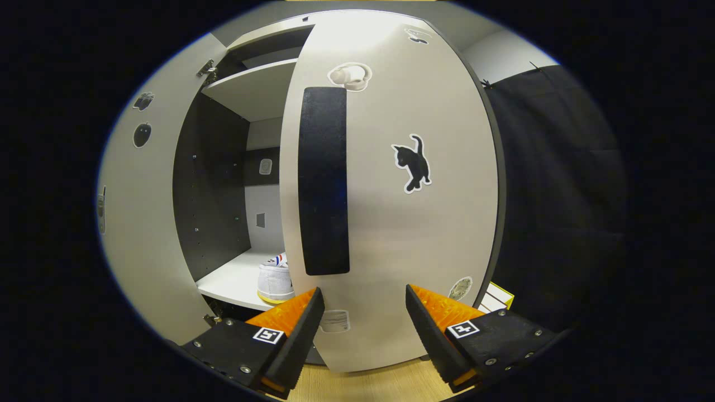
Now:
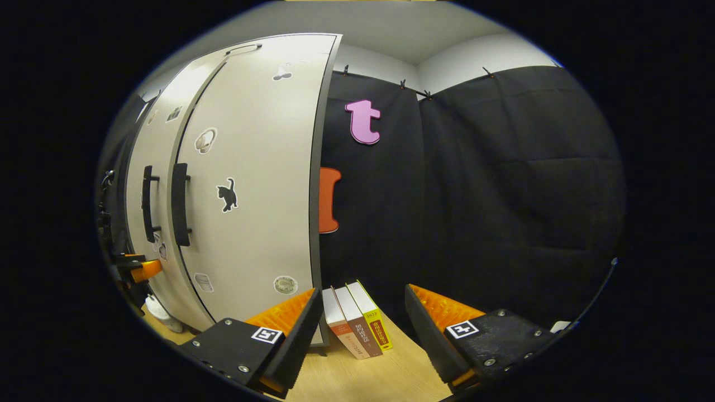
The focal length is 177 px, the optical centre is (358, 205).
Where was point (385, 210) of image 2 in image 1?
hidden
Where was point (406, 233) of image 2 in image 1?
hidden
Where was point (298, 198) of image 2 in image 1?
[491, 175]
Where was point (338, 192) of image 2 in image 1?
hidden
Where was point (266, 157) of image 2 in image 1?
[456, 118]
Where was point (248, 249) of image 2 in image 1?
[438, 250]
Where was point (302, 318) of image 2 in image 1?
on the gripper
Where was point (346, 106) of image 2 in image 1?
hidden
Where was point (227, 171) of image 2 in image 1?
[410, 124]
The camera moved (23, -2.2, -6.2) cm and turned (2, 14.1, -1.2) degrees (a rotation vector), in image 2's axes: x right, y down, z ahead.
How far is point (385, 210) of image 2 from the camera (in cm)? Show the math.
Match in image 1: hidden, so can't triangulate
Depth ≈ 85.1 cm
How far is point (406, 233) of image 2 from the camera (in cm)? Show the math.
Match in image 1: hidden, so can't triangulate
Depth ≈ 88.8 cm
